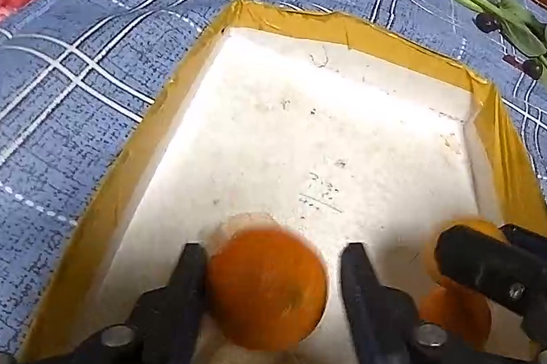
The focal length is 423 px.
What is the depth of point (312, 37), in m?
0.261
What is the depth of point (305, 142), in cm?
22.6
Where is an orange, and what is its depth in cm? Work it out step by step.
Pixel: (266, 287)
Endpoints: (207, 287), (327, 287)
Size in pixels = 327 - 207 = 120 px
True size ≈ 3.1 cm
Distance from the camera = focal length · true size / size in pixels = 423 · 3.1 / 120 = 10.9 cm
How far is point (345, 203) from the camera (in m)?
0.206
